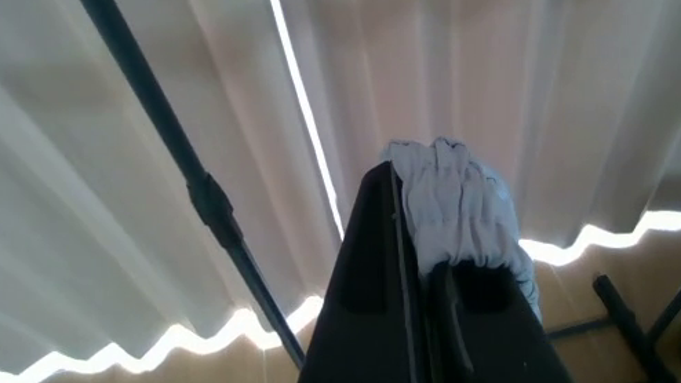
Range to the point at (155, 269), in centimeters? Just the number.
107.8
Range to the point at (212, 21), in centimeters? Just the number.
68.4
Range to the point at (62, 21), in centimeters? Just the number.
65.8
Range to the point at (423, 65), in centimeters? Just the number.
76.8
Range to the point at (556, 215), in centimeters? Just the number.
110.2
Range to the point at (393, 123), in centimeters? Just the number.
85.3
